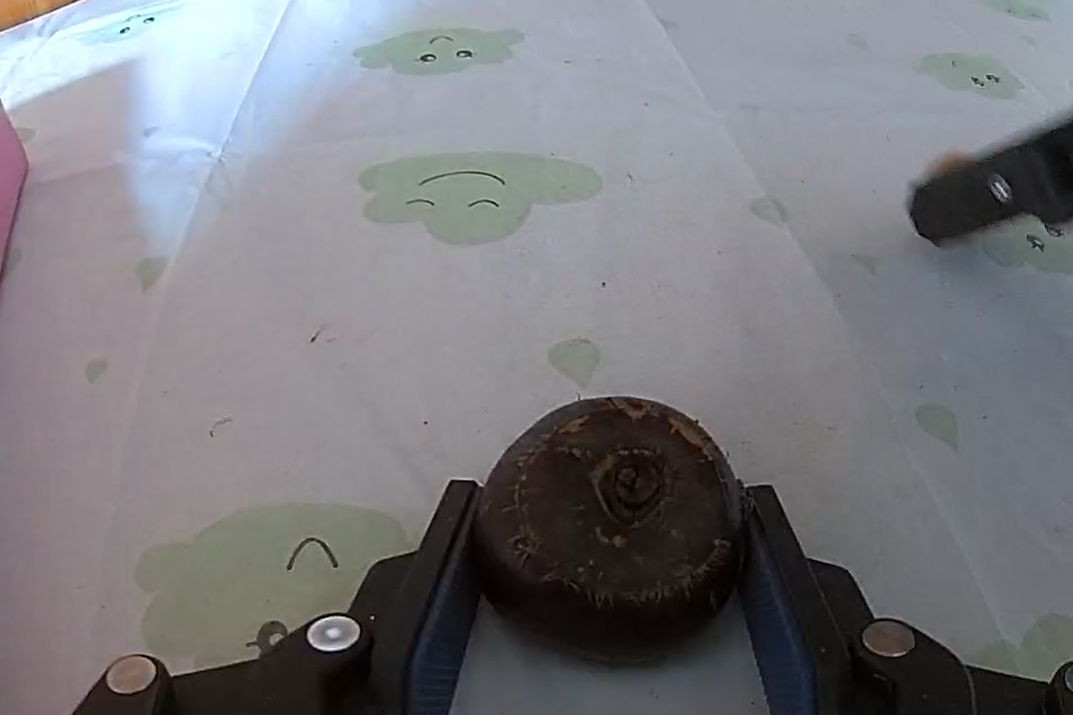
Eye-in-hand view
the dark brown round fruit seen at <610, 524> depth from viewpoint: 9.9 cm
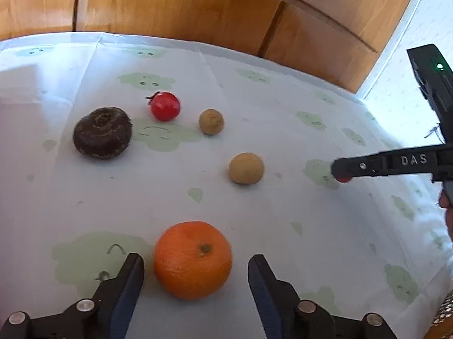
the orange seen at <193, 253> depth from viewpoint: 10.4 cm
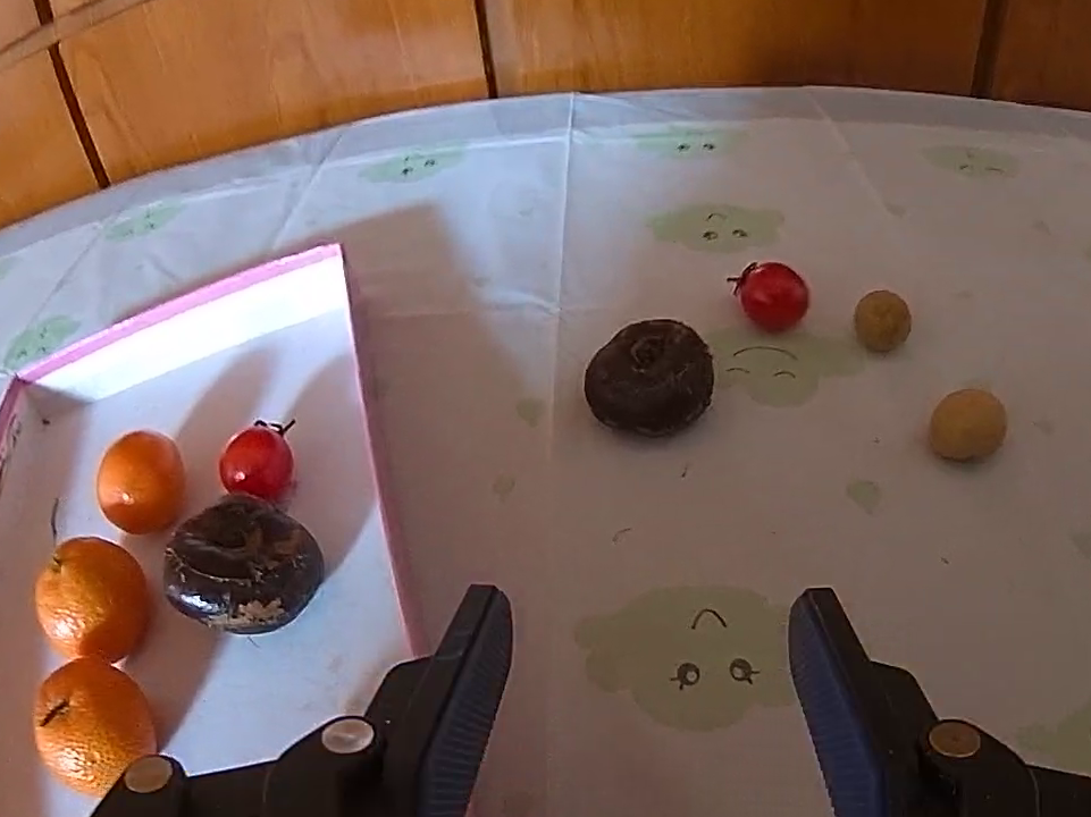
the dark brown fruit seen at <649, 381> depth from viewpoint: 22.5 cm
